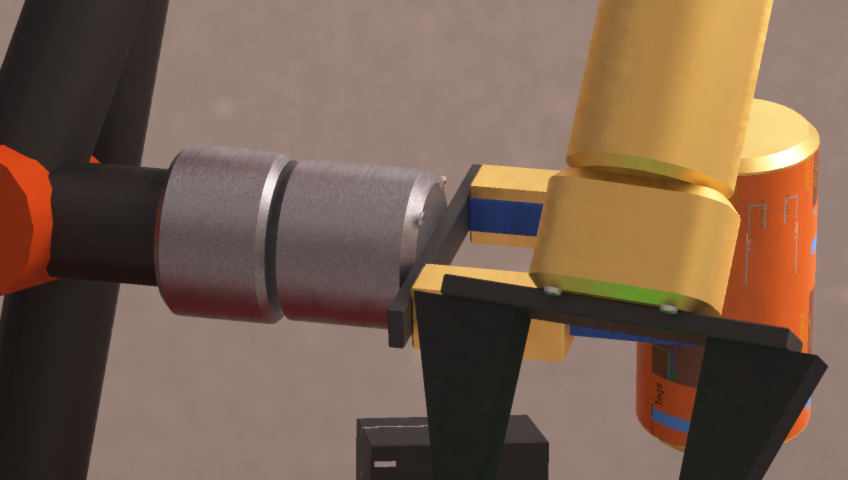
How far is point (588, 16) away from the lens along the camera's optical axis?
4.96 metres

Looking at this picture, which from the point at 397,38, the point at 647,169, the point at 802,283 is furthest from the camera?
the point at 397,38

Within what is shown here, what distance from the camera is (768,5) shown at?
895 millimetres

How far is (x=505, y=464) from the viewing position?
165.1 cm

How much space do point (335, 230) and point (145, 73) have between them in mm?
129

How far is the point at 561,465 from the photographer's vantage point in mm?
5062

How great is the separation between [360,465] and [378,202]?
1.723 ft

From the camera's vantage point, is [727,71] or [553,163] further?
[553,163]

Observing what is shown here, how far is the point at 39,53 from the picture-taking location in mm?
1225

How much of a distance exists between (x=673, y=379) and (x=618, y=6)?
0.30 m

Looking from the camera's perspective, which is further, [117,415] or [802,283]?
[117,415]

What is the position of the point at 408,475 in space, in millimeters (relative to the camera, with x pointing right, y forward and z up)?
(-8, 1645, -123)

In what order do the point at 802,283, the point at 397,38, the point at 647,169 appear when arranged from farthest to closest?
the point at 397,38
the point at 802,283
the point at 647,169

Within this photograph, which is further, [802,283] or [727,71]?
[802,283]

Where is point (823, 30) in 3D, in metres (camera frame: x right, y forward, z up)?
(0.636, 5.016, 0.333)

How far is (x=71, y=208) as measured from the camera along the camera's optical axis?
1.21 m

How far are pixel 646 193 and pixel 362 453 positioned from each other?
816 mm

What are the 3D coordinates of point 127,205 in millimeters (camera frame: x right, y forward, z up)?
(-114, 1208, 13)

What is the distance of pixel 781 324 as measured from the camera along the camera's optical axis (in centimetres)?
115.5

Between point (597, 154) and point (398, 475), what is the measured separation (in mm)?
782

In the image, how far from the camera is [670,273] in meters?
0.87

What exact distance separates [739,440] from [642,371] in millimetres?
322

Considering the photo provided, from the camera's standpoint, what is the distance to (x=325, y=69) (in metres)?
4.91
